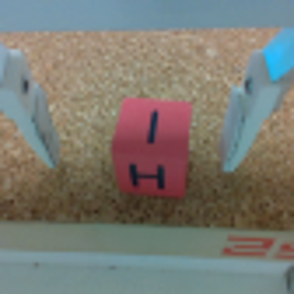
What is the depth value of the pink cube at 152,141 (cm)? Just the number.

15.7

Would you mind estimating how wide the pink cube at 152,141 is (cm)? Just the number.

3.1

